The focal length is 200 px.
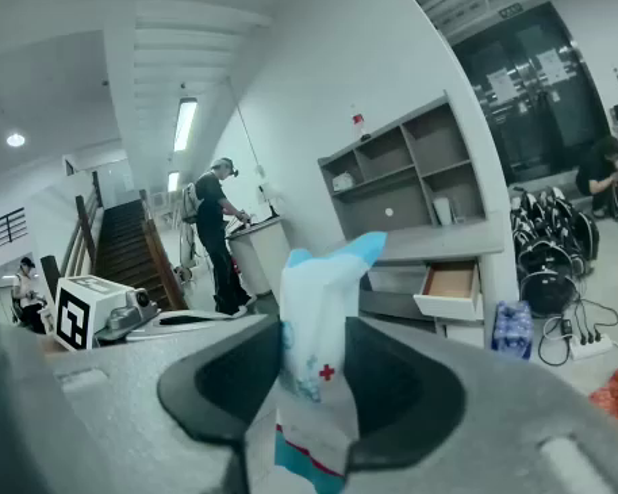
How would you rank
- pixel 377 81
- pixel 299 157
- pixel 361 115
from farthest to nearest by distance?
1. pixel 299 157
2. pixel 361 115
3. pixel 377 81

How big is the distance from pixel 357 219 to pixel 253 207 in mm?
1542

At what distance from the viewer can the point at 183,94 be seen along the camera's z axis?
6.013 ft

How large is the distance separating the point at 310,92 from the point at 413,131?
0.828 m

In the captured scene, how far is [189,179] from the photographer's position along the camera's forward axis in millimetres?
4274

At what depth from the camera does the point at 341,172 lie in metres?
1.316

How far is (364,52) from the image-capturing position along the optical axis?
0.826 m

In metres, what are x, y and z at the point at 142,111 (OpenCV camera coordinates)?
(-2.084, -1.572, 1.750)

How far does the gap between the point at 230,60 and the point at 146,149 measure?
203.2 cm

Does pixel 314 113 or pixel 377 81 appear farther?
pixel 314 113

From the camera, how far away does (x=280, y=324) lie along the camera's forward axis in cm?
10.0

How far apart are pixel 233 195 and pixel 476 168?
289.9 centimetres

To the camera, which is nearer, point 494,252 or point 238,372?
point 238,372

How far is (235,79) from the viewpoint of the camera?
179.7cm

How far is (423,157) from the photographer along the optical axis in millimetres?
910

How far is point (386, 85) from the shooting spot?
0.854 meters

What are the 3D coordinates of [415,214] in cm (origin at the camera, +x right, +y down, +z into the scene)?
(62.1, -17.6, 108.4)

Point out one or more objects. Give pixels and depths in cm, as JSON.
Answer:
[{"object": "small white-and-blue packet", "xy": [317, 389], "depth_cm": 9.4}]
